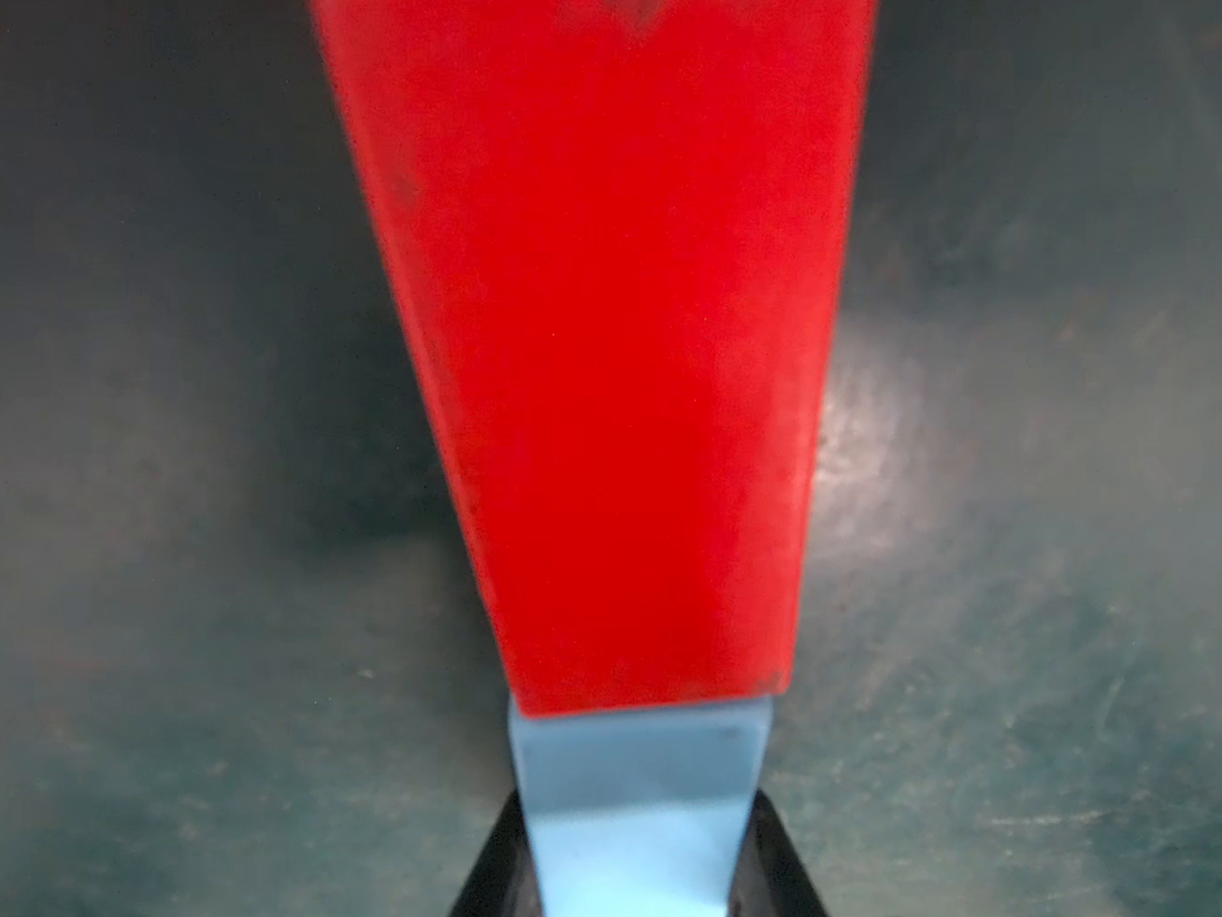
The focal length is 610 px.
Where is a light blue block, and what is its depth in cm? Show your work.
Position in the image: (631, 863)
Endpoints: (526, 828), (745, 825)
Apparent size = sqrt((745 - 526)**2 + (828 - 825)**2) = 219 px
Real size ~ 2.9 cm
Depth = focal length * real size / apparent size = 610 * 2.9 / 219 = 8.1 cm
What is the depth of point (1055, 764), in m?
0.10
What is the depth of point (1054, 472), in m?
0.06
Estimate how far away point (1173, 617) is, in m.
0.08
